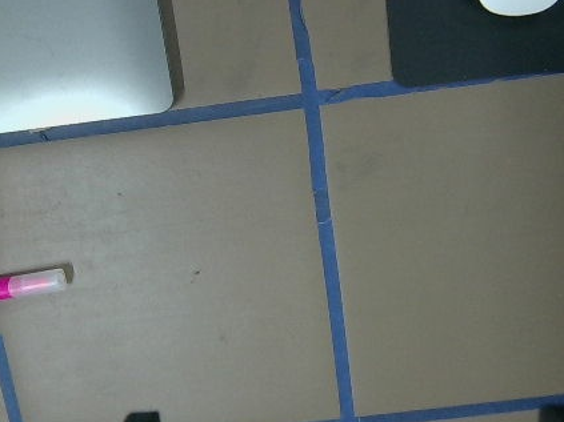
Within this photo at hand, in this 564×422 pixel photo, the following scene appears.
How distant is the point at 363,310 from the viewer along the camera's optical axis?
44.2 centimetres

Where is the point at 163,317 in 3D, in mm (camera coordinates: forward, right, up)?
(449, -85, -76)

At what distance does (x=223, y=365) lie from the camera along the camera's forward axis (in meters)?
0.46

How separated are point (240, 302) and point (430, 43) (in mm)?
220

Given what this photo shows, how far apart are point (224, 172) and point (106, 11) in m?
0.13

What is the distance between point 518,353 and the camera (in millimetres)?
445

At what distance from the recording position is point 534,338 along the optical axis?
0.44m

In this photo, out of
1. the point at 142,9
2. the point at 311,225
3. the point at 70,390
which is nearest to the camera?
the point at 142,9

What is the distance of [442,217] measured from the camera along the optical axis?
16.70 inches

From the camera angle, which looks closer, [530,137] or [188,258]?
[530,137]

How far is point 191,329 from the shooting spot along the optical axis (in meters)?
0.45

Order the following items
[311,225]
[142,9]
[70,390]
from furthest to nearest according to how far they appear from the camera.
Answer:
[70,390] > [311,225] > [142,9]

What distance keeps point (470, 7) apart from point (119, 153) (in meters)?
0.25

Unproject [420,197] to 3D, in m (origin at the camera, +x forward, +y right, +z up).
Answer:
(0.422, 0.095, 0.009)

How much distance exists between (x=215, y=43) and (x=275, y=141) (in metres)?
0.07

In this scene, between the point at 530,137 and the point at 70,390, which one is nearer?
the point at 530,137

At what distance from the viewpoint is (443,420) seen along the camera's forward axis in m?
0.46

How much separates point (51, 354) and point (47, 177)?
13.2 cm

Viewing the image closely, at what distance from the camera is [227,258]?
1.434ft

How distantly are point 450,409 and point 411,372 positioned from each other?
42 millimetres

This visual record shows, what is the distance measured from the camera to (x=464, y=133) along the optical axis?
0.41 m

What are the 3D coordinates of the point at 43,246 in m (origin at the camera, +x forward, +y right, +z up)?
(0.441, -0.167, -0.025)
